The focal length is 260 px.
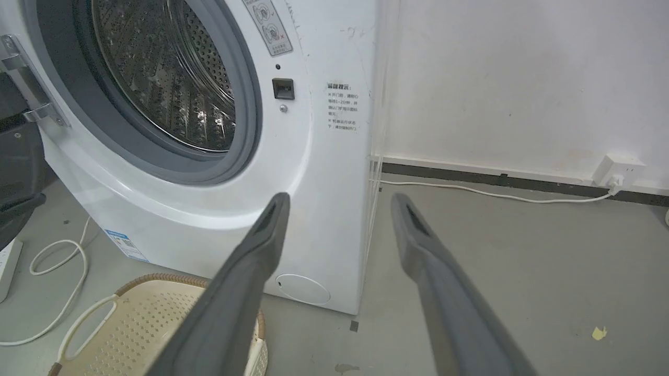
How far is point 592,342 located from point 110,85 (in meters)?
1.018

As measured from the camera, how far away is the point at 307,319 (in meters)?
0.547

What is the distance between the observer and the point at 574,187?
74.7cm

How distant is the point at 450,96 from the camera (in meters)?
0.709

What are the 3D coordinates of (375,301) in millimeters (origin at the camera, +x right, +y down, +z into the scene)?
(95, 262, 571)

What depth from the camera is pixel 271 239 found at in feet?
0.278

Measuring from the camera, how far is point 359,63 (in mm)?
219

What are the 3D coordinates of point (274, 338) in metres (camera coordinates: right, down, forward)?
(-0.119, 0.316, 0.519)

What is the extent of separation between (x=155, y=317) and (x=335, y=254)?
1.342 feet

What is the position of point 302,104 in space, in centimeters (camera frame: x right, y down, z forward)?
(-3.2, -8.6, 27.5)

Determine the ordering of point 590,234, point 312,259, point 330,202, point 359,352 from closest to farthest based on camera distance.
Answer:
point 330,202 → point 312,259 → point 359,352 → point 590,234

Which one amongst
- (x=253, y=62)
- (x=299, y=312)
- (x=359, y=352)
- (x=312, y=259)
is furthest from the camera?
(x=299, y=312)

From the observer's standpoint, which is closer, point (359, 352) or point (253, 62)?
point (253, 62)

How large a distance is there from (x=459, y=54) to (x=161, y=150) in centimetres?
70.9

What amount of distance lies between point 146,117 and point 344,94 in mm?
420

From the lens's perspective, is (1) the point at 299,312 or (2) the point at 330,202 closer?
(2) the point at 330,202

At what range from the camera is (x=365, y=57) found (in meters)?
0.215

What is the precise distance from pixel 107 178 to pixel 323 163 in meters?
0.430

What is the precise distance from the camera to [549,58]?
0.596 meters

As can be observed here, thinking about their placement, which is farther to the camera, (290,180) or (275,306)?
(275,306)

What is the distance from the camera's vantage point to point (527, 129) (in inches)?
27.59

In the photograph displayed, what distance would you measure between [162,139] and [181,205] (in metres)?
0.129

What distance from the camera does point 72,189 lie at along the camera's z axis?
49.6 centimetres
